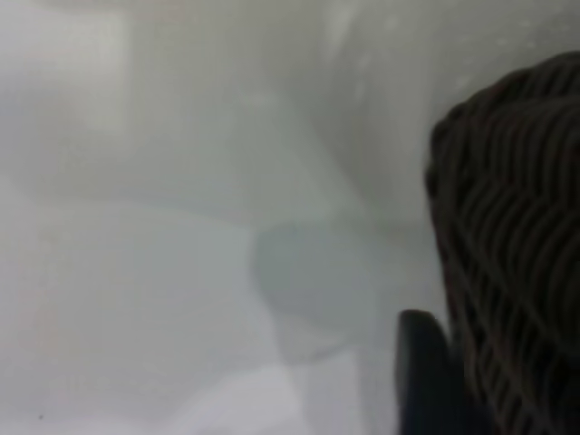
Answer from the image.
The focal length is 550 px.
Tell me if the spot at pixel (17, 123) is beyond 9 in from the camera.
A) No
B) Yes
A
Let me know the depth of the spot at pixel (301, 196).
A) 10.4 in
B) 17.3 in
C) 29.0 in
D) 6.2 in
D
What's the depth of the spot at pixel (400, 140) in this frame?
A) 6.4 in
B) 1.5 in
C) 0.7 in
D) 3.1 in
A
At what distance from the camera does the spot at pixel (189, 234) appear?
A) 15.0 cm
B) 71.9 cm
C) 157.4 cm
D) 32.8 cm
A
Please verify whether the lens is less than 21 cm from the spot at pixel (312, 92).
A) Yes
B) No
A
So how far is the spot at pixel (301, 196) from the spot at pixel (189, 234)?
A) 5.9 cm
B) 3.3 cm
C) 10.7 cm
B
